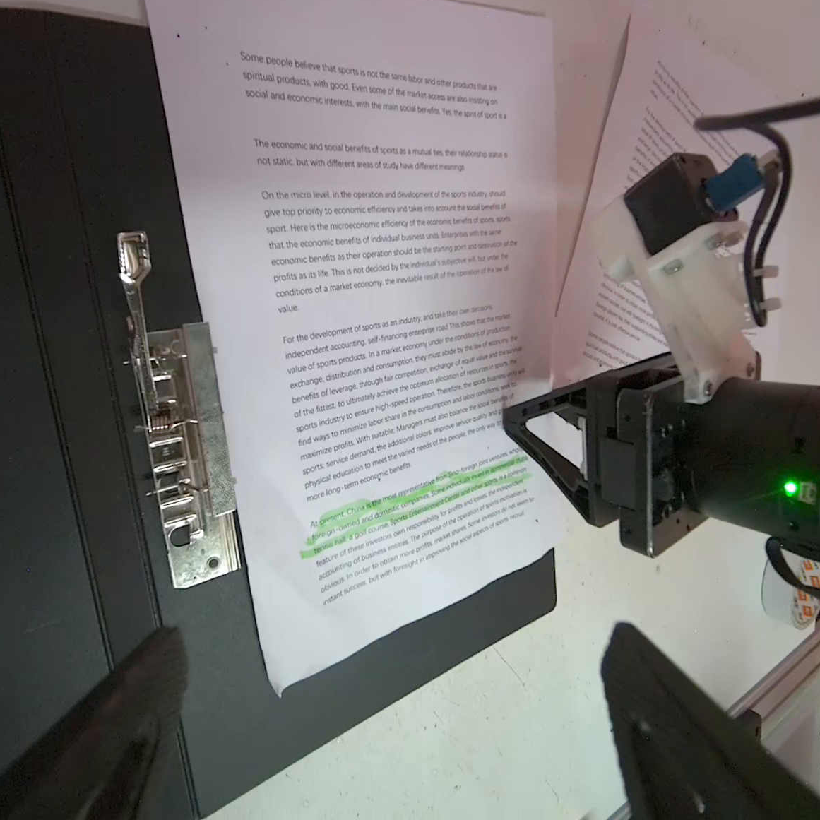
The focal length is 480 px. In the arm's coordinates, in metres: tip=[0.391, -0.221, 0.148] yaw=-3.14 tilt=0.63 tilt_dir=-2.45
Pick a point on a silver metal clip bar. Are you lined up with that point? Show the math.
Silver metal clip bar: pixel (172, 356)
Where the gripper would land if lowered straight down: (231, 491)
Error right in the picture ≈ -0.023 m
Error up in the picture ≈ 0.055 m
Picture right, in the arm's axes = (cos(yaw), sin(yaw)) = (cos(-3.14), sin(-3.14)) = (-1.000, -0.002)
Picture up, in the arm's axes = (-sin(yaw), cos(yaw)) = (0.002, -1.000)
Move = error right * picture right + error up * picture up = -0.023 * (-1.000, -0.002) + 0.055 * (0.002, -1.000) = (0.023, -0.055) m
Target = tip + move = (0.391, -0.221) + (0.023, -0.055) = (0.414, -0.276) m
Length of the move = sqrt(0.023^2 + (-0.055)^2) = 0.060 m
Lined up (within 0.02 m)? 0.060 >= 0.02, so no
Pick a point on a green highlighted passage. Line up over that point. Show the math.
Green highlighted passage: pixel (342, 524)
Where the gripper would land if lowered straight down: (231, 491)
Error right in the picture ≈ 0.052 m
Error up in the picture ≈ -0.023 m
Picture right, in the arm's axes = (cos(yaw), sin(yaw)) = (cos(-3.14), sin(-3.14)) = (-1.000, -0.002)
Picture up, in the arm's axes = (-sin(yaw), cos(yaw)) = (0.002, -1.000)
Move = error right * picture right + error up * picture up = 0.052 * (-1.000, -0.002) + (-0.023) * (0.002, -1.000) = (-0.052, 0.023) m
Target = tip + move = (0.391, -0.221) + (-0.052, 0.023) = (0.339, -0.198) m
Length of the move = sqrt((-0.052)^2 + 0.023^2) = 0.057 m
Already lined up (within 0.02 m)? 0.057 >= 0.02, so no
